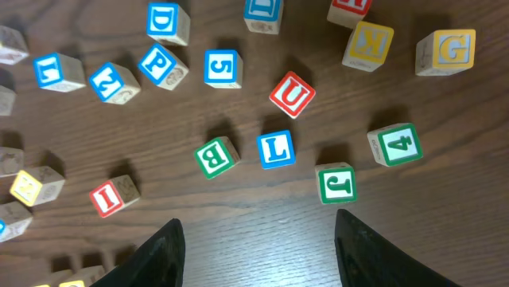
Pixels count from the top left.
**Question:** What width must the gripper clear to close on the green-topped block at [335, 174], in centimeters?
**Answer:** Roughly 3.2 cm.

**Question:** Set the gripper width for the blue block at [274, 143]: how wide is it, in centimeters?
**Answer:** Roughly 3.0 cm.

**Question:** What's the depth to the cube at [394, 139], in centimeters?
**Answer:** Roughly 21.4 cm.

